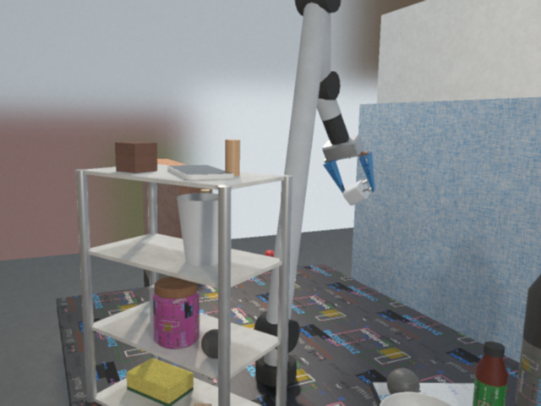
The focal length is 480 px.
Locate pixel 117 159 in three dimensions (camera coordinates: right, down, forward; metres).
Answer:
(-0.242, -0.069, 0.760)

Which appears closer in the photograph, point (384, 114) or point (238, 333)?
point (238, 333)

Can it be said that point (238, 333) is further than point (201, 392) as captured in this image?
No

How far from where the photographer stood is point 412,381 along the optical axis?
0.849 metres

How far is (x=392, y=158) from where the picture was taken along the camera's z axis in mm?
1533

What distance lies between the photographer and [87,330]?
816mm

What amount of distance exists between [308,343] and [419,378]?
246 millimetres

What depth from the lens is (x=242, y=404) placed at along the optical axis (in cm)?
83.5

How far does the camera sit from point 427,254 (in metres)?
1.422

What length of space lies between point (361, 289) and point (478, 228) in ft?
1.236

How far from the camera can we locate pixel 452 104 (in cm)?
130.7

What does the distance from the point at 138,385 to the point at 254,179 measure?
1.458ft

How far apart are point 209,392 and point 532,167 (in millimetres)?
855

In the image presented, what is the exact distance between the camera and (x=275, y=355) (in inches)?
35.76

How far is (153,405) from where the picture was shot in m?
0.825

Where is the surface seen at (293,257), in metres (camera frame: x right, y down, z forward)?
(0.043, 0.102, 0.903)

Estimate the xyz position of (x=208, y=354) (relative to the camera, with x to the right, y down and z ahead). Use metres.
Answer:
(-0.091, 0.222, 0.705)

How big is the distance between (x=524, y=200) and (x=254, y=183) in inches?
30.02

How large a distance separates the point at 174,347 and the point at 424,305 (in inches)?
36.68

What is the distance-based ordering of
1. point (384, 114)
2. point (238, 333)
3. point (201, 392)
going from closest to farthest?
point (238, 333) → point (201, 392) → point (384, 114)

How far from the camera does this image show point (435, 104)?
136.0cm

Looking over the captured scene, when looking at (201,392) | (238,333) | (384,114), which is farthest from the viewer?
(384,114)
